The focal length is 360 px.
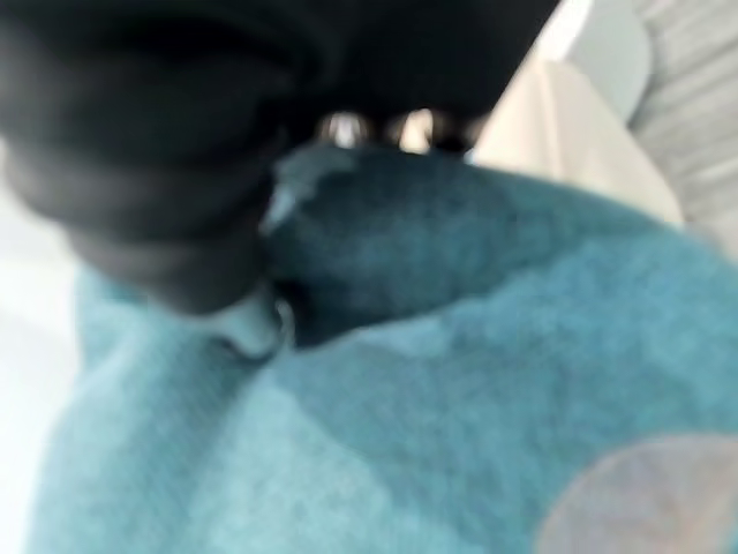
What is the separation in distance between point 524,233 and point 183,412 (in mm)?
84

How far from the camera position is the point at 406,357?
0.075m

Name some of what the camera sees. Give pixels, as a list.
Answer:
- cushion (462, 381)

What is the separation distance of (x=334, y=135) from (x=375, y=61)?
0.093 feet

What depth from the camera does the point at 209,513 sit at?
2.96 inches

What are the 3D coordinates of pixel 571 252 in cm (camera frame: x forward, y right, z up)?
(7.1, 4.3, 0.8)

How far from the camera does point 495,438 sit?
62mm

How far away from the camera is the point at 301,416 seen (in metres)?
0.076

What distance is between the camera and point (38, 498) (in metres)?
0.085

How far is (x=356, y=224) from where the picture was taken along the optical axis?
82mm

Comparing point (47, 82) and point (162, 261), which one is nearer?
point (47, 82)

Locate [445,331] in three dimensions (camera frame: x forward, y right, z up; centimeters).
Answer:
(7.5, 1.9, -0.8)

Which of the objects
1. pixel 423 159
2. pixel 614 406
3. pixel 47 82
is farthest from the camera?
pixel 423 159

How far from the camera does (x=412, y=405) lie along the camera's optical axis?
6.9 centimetres

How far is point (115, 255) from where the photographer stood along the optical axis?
59mm

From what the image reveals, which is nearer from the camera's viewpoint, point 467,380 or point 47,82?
point 47,82

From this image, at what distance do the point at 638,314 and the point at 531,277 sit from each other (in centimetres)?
1.8
